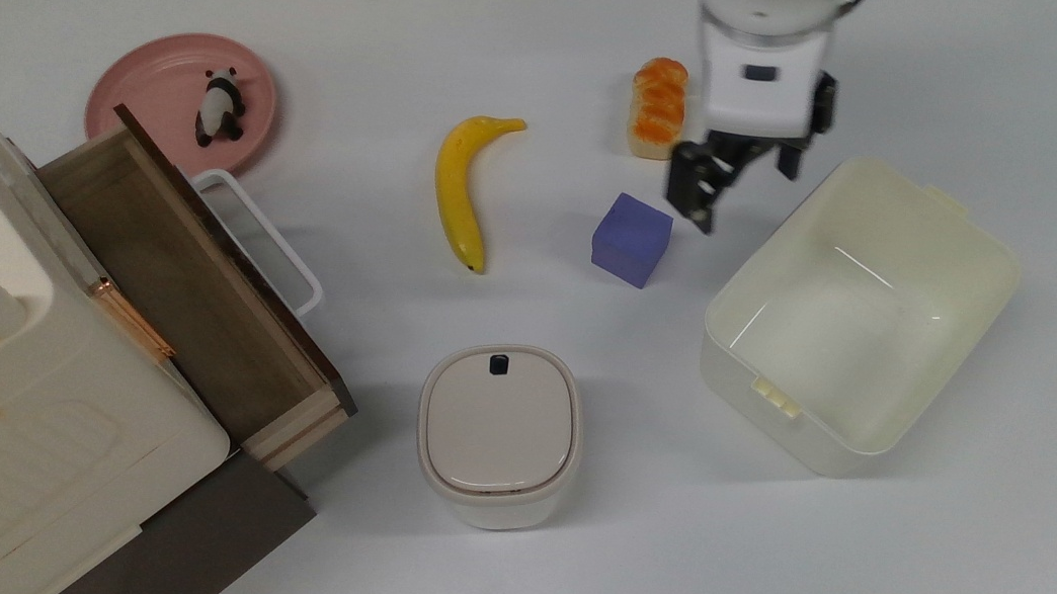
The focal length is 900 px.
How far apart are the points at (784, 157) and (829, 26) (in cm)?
19.2
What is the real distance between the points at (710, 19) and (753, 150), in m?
0.13
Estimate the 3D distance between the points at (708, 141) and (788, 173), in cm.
13.0
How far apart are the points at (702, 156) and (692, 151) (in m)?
0.01
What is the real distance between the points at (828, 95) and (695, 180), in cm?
12.8
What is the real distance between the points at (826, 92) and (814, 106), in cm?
2.0
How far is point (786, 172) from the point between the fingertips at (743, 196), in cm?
4.3
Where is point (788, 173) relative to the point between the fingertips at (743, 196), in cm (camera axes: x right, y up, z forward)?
3.9, 2.0, 0.6
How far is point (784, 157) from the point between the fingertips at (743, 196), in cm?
4.6
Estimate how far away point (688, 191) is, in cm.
66.9
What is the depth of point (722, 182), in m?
0.68
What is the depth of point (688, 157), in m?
0.65
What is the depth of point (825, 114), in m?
0.71
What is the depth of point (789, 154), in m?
0.74
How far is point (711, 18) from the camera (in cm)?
56.3
